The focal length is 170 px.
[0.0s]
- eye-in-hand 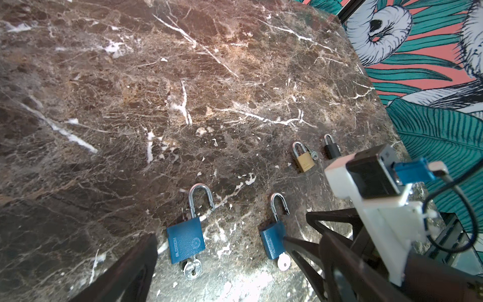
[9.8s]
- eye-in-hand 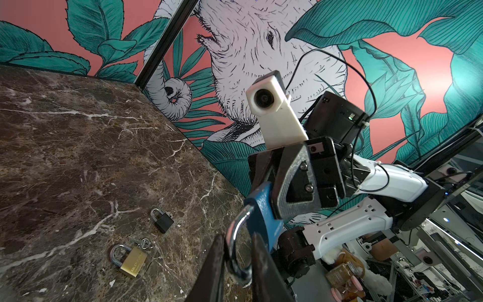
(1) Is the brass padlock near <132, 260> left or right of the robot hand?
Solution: left
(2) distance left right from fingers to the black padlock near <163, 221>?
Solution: left: 14.9 centimeters
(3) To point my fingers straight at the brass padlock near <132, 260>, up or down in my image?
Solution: down
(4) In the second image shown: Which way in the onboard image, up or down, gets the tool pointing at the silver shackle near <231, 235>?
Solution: up
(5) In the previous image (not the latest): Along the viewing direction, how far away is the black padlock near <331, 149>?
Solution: 34.7 centimeters
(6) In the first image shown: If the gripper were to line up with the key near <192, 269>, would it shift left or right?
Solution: left
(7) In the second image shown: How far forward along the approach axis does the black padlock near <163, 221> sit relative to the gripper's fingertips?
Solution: 18.9 centimeters
